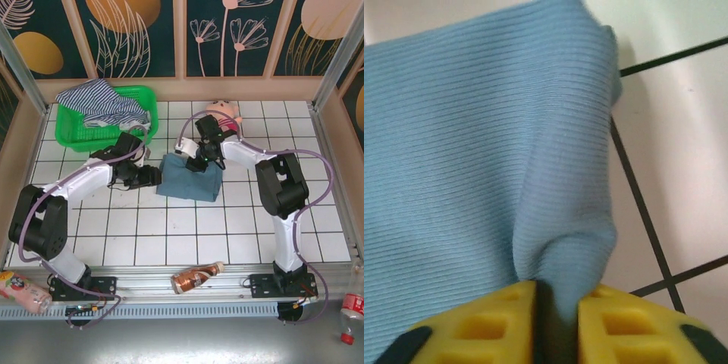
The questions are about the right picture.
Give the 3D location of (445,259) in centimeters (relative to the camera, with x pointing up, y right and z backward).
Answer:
(-2.9, -3.8, -11.3)

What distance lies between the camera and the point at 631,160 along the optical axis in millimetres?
140

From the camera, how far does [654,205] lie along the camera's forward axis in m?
0.139

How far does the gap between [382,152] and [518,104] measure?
57mm

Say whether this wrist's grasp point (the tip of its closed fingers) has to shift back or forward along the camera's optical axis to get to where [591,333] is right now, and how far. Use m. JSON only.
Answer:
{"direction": "back", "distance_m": 0.033}

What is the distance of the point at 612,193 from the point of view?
13.8cm

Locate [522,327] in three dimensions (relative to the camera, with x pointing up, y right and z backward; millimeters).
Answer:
(-31, -5, -63)

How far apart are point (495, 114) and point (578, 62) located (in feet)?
0.129

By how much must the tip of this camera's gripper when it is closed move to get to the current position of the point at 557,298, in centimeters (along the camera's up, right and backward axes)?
(0.5, 0.1, 1.6)

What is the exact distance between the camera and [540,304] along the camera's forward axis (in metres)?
0.081

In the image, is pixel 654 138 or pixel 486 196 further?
pixel 654 138

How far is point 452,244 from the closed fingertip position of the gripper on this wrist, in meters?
0.044

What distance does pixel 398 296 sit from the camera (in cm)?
11.4

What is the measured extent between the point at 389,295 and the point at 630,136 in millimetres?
123

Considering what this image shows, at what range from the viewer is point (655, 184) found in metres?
0.140

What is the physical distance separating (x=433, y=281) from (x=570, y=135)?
3.10 inches

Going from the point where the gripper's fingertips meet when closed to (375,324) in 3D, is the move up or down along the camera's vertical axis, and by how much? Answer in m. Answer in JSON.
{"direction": "down", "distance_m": 0.020}

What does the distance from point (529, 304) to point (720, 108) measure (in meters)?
0.133

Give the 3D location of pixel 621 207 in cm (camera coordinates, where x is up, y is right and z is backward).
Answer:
(-1.2, 3.5, -13.8)

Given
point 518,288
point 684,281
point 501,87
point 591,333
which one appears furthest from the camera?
point 684,281

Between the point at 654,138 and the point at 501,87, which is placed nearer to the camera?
the point at 501,87

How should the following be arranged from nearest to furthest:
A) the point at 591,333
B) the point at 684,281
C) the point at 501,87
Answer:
the point at 591,333
the point at 501,87
the point at 684,281

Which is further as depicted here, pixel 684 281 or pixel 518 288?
pixel 684 281

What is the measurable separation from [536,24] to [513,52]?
12mm

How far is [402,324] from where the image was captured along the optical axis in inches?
4.52

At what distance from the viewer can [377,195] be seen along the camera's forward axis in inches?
4.63

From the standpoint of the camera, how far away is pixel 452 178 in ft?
0.368
